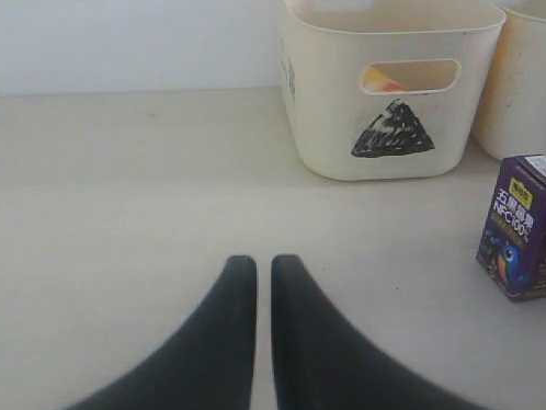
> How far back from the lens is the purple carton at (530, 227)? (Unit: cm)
35.1
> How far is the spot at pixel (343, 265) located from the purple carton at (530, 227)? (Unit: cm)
12.9
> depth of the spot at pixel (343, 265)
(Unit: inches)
16.1
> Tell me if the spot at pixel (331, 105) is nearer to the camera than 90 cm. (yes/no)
Yes
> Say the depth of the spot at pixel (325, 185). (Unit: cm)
50.0
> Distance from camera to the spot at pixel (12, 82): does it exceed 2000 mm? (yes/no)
No
